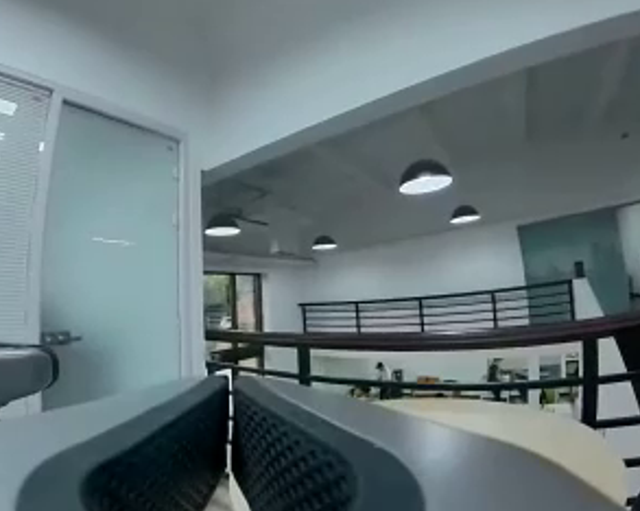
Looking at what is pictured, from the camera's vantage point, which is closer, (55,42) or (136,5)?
(55,42)

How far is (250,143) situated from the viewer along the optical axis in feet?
6.939

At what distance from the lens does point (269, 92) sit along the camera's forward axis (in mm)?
2073

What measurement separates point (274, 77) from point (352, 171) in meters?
4.426

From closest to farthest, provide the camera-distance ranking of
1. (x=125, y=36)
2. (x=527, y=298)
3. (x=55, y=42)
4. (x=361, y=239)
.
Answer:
(x=55, y=42), (x=125, y=36), (x=527, y=298), (x=361, y=239)

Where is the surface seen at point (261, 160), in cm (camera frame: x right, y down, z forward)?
(-40.5, -67.6, 226.0)

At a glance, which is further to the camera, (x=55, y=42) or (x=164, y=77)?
(x=164, y=77)

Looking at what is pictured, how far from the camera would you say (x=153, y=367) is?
1847mm

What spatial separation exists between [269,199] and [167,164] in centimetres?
489.7

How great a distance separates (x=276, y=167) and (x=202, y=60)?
11.339 ft

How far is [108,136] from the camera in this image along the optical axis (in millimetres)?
1677

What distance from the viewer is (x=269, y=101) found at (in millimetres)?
2071

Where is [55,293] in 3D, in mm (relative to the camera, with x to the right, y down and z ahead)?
(-1344, 231, 1366)

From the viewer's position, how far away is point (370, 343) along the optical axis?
1.705m

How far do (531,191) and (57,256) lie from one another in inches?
294.23

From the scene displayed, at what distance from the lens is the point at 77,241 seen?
1492 millimetres

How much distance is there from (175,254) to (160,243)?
138mm

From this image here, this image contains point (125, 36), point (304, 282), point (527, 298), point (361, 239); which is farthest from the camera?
point (304, 282)

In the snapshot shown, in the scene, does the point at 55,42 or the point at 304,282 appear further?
the point at 304,282

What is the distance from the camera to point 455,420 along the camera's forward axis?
105.9 centimetres

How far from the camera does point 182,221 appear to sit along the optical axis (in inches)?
83.06

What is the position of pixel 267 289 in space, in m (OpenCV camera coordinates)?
(-1.233, 0.824, 7.874)

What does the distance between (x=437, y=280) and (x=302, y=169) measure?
385.8 centimetres
